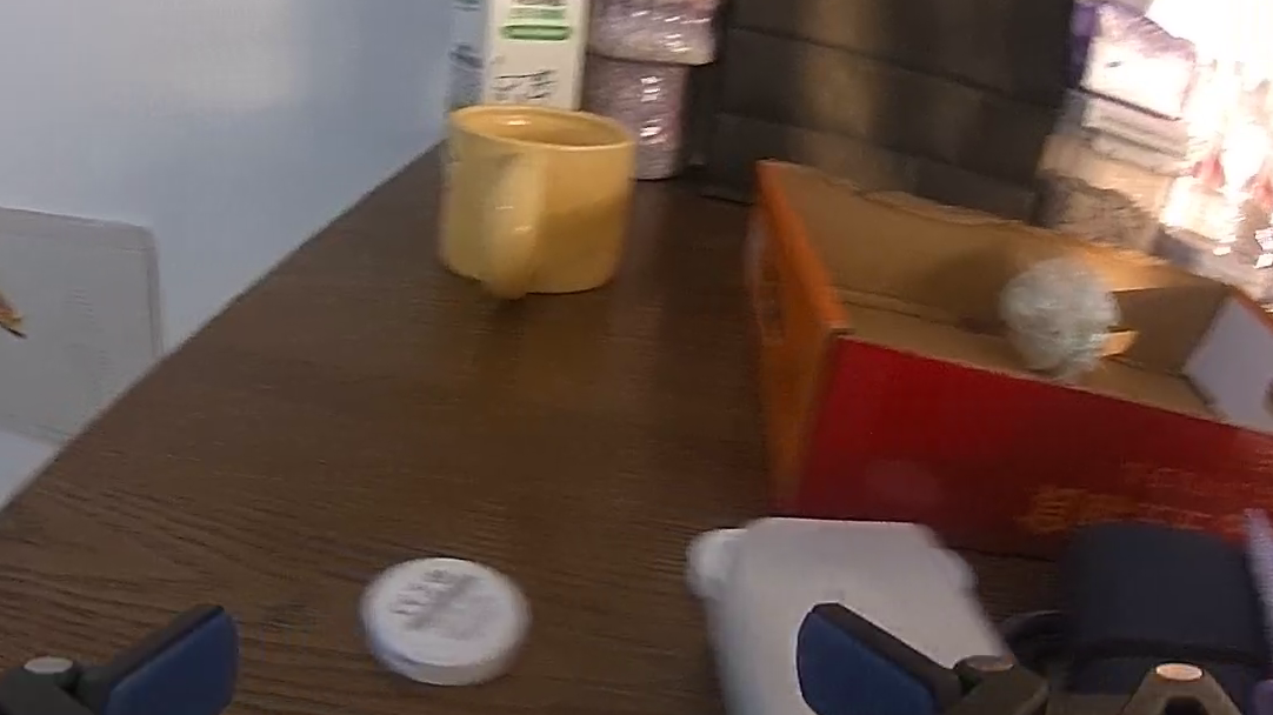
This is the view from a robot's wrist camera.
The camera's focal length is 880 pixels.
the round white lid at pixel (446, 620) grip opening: 4.4 centimeters
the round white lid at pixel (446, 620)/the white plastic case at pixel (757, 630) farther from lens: the round white lid
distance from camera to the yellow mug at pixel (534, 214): 37.4 centimeters
